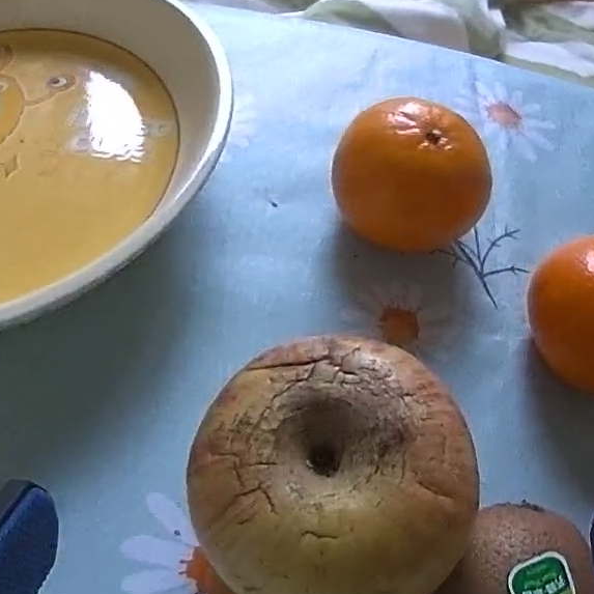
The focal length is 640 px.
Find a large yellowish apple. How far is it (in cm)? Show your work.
Pixel: (334, 487)
Edge pixels: (187, 482), (478, 482)
Span in the image = 478 - 187 = 291 px
Real span ≈ 6.6 cm
Distance from the camera = focal length × real span / span in the image = 640 × 6.6 / 291 = 14.5 cm
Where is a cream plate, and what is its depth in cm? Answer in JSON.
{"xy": [99, 5], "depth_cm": 25.9}
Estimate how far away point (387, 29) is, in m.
0.512
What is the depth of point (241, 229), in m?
0.235
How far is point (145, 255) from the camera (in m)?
0.222
